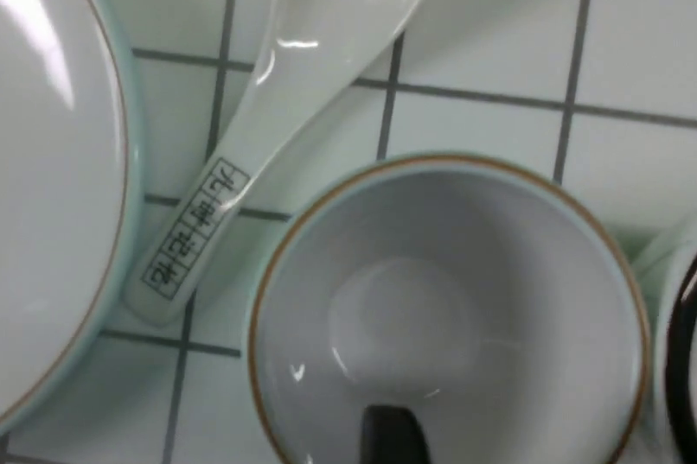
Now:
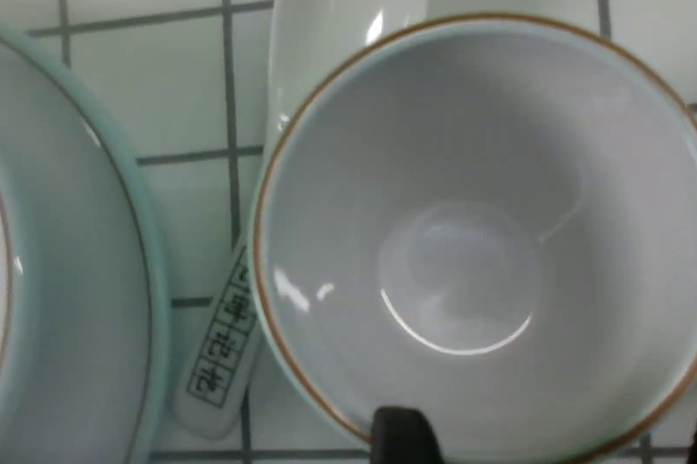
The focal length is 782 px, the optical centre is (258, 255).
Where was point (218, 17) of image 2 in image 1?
out of view
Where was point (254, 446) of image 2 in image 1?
[192, 339]
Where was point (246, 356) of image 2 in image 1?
[202, 258]
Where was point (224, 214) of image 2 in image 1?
[204, 123]
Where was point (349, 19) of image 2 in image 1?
out of view
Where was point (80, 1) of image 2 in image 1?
out of view
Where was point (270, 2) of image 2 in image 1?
out of view
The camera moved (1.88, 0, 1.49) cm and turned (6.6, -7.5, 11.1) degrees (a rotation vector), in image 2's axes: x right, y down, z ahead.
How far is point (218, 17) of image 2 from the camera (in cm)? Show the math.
Match in image 1: out of view, so can't triangulate
Depth ≈ 21.9 cm
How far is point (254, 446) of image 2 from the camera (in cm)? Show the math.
Match in image 1: (192, 339)
Lens distortion: small
With the camera's turn undone = (192, 339) rotated by (-6.6, 7.5, -11.1) degrees = (320, 433)
Shift in x = 320 - 254 = 66 px
Pixels from centre = 320 - 258 = 62 px
Depth = (focal length * move right - pixels from centre * move ahead) / shift = (782 * 1.88 - 62 * 1.49) / 66 = (1470.16 - 92.38) / 66 = 1377.78 / 66 = 20.9 cm
